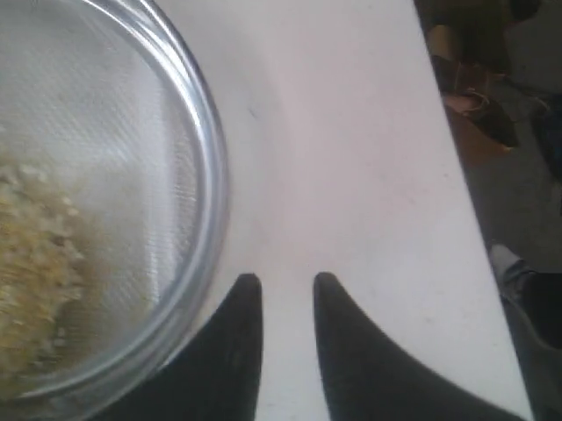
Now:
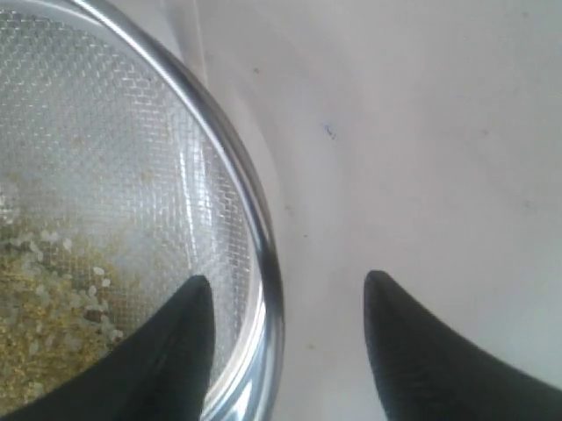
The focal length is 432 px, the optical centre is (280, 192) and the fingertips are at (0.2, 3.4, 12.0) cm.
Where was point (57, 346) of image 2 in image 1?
[26, 259]
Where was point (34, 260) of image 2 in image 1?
[12, 189]
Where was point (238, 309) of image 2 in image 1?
[184, 245]
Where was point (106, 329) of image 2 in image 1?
[68, 251]
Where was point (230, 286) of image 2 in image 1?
[177, 222]
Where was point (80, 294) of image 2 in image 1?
[48, 220]
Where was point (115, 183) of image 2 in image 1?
[86, 134]
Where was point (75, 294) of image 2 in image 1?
[44, 219]
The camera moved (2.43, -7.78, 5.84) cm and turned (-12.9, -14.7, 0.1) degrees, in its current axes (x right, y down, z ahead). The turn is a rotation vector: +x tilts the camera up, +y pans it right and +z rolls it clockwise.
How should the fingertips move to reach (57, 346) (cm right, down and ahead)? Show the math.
Same point in image 1: (26, 259)
Lens distortion: small
With the camera's turn undone = (26, 259) rotated by (12.9, 14.7, -0.1) degrees = (160, 159)
Shift in y = 159 - 346 = -187 px
Pixels from centre = 159 - 192 = -33 px
Depth = (focal length · move down - pixels from centre · move ahead) / shift = (432 · (-7.78) - (-33) · 5.84) / (-187) = (-3360.96 - (-192.72)) / (-187) = -3168.24 / (-187) = 16.9 cm
Right of the camera = (x - centre x) · depth / focal length = (57 - 280) · 16.9 / 432 = -8.7 cm
Down from the camera = (y - centre y) · depth / focal length = (346 - 192) · 16.9 / 432 = 6.0 cm
Offset = (right, down, depth) - fingertips = (-8.7, 6.0, 16.9) - (0.2, 3.4, 12.0) = (-8.9, 2.6, 4.9) cm
Would the fingertips close on that exact spot? no
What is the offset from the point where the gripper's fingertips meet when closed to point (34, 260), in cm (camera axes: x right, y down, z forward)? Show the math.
Same point in image 1: (12, 189)
Lens distortion: small
With the camera's turn undone = (12, 189) rotated by (12.9, 14.7, -0.1) degrees = (143, 96)
Shift in y = 96 - 260 = -164 px
Pixels from centre = 96 - 192 = -96 px
Depth = (focal length · move down - pixels from centre · move ahead) / shift = (432 · (-7.78) - (-96) · 5.84) / (-164) = (-3360.96 - (-560.64)) / (-164) = -2800.32 / (-164) = 17.1 cm
Right of the camera = (x - centre x) · depth / focal length = (34 - 280) · 17.1 / 432 = -9.7 cm
Down from the camera = (y - centre y) · depth / focal length = (260 - 192) · 17.1 / 432 = 2.7 cm
Offset = (right, down, depth) - fingertips = (-9.7, 2.7, 17.1) - (0.2, 3.4, 12.0) = (-9.9, -0.7, 5.1) cm
Would the fingertips close on that exact spot? no
